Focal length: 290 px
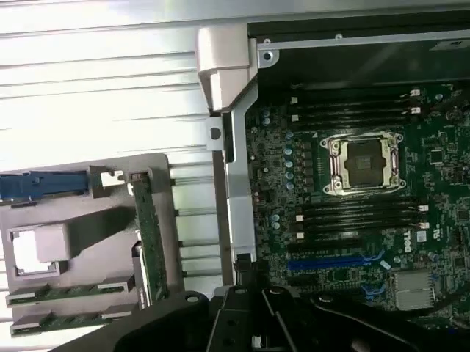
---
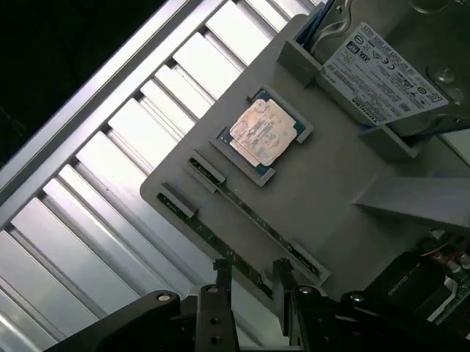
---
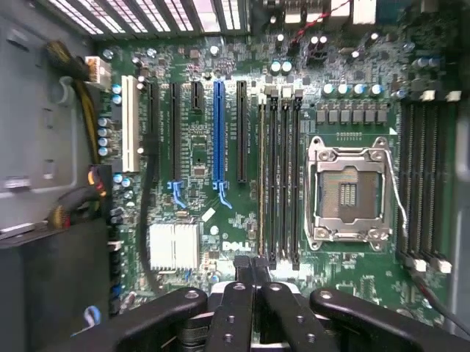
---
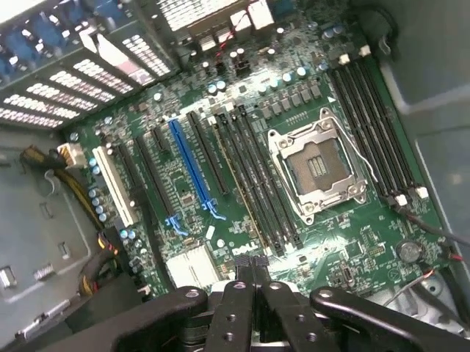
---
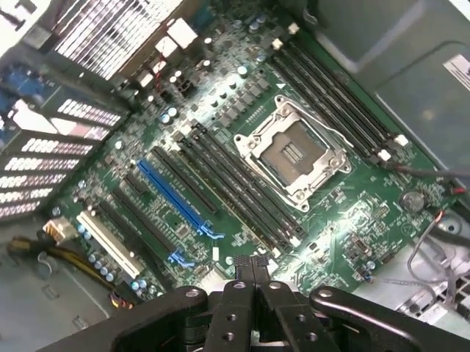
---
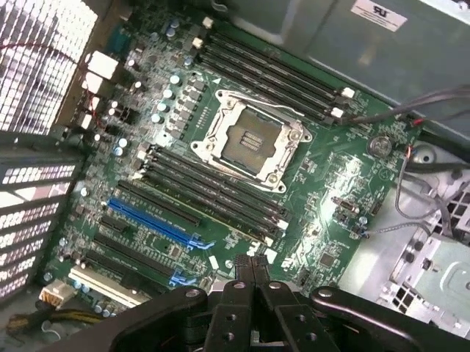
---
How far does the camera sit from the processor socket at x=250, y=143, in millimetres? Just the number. 284
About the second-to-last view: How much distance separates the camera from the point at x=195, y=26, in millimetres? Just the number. 282
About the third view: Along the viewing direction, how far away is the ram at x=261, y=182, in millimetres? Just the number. 262
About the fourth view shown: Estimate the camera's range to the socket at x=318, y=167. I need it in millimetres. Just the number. 289
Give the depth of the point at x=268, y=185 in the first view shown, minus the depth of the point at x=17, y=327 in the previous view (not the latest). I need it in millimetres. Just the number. 142
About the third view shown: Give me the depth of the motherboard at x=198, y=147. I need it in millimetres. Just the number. 269
